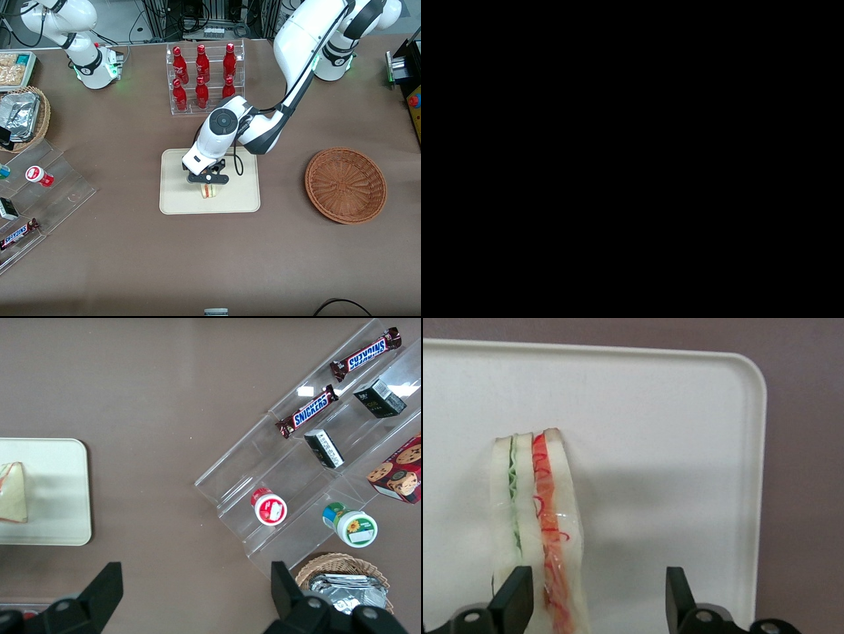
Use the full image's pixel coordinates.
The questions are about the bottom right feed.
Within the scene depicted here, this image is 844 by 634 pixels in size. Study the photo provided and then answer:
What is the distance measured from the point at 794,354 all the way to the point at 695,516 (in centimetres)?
16.1

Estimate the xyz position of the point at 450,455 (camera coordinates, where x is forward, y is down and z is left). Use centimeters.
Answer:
(23.9, -1.4, 12.6)

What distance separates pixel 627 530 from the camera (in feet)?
0.925

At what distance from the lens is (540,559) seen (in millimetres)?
200

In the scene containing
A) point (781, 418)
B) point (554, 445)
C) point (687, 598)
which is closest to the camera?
point (687, 598)

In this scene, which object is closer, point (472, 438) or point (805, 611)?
point (472, 438)

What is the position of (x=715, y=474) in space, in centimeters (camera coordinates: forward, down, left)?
(29.6, -0.1, -6.8)

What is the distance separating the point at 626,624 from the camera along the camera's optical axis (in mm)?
294

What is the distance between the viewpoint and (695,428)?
28.5 cm

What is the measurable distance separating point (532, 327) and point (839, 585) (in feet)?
1.185

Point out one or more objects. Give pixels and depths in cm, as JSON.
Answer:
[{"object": "sandwich", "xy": [539, 537], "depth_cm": 20.6}]

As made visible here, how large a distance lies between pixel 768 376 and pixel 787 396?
2.6 centimetres

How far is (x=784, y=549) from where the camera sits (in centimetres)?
32.7

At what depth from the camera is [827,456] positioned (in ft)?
1.062

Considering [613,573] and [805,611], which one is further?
[805,611]

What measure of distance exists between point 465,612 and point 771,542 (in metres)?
0.275

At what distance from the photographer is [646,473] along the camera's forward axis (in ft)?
0.916

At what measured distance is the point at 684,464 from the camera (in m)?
0.287
